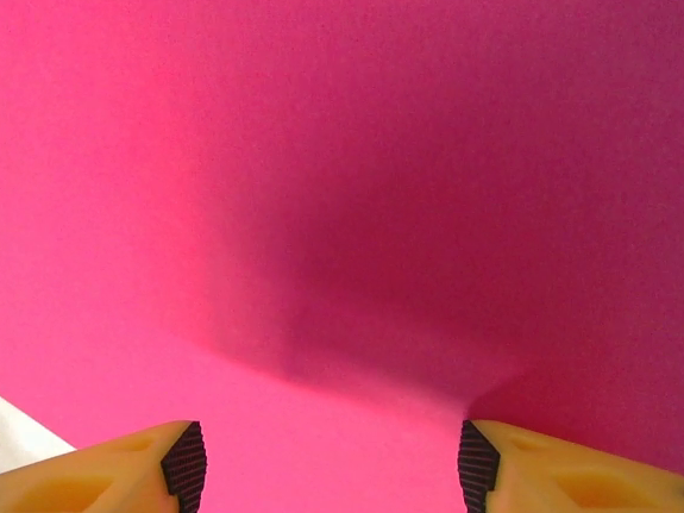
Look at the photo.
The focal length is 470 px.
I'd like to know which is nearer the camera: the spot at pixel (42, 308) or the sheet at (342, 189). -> the sheet at (342, 189)
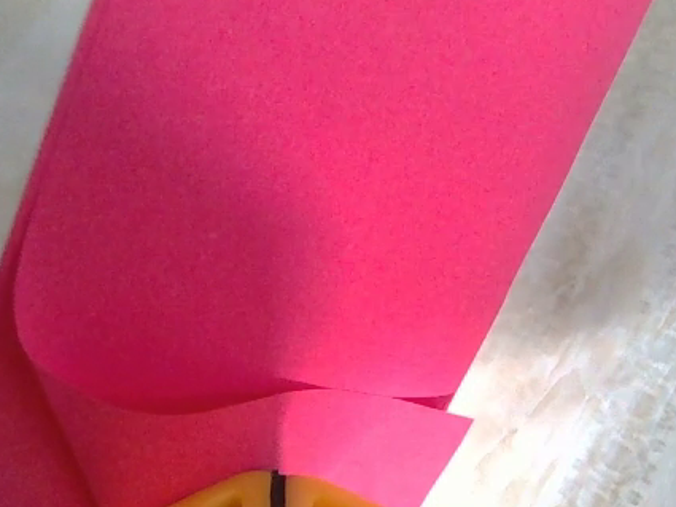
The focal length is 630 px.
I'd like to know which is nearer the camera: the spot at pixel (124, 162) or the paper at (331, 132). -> the spot at pixel (124, 162)
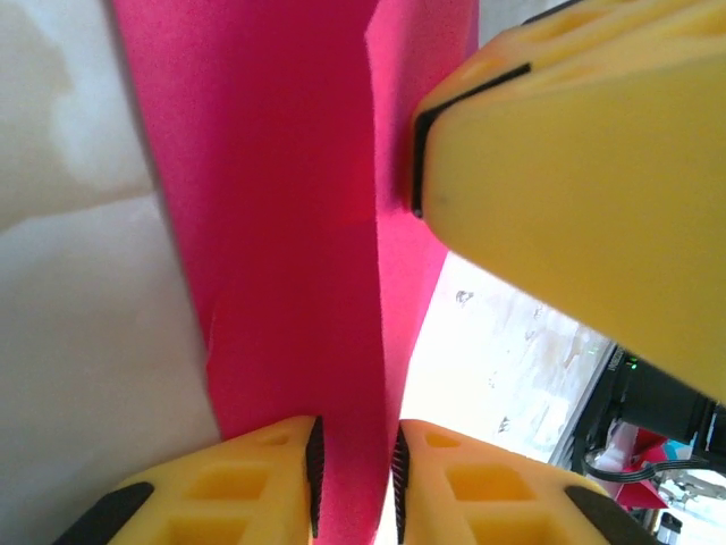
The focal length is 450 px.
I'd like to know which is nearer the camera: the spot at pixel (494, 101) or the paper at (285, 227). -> the spot at pixel (494, 101)
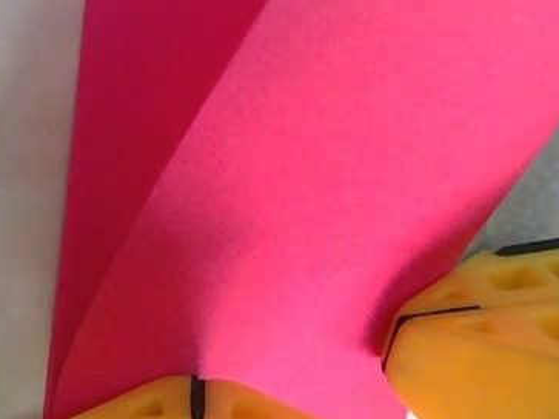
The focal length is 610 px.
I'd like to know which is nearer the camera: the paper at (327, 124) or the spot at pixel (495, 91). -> the paper at (327, 124)
